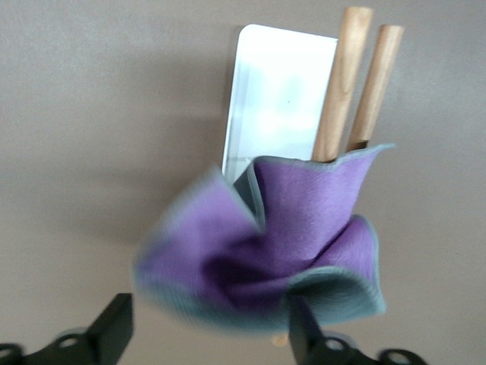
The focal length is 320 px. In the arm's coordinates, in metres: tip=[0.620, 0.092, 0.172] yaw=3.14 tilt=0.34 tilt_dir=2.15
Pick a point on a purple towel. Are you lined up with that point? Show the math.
Purple towel: at (233, 248)
Spot straight below the gripper: (209, 304)
Error right in the picture: about 0.020 m
Error up in the picture: about 0.015 m
Picture right, in the arm's axes = (cos(yaw), sin(yaw)) = (cos(3.14), sin(3.14)) = (-1.000, 0.002)
Picture up, in the arm's axes = (-sin(yaw), cos(yaw)) = (-0.002, -1.000)
Move = error right * picture right + error up * picture up = 0.020 * (-1.000, 0.002) + 0.015 * (-0.002, -1.000) = (-0.020, -0.015) m
Target = tip + move = (0.620, 0.092) + (-0.020, -0.015) = (0.600, 0.077) m
Length of the move = sqrt((-0.020)^2 + (-0.015)^2) = 0.025 m
Lined up (within 0.02 m)? 0.025 >= 0.02, so no
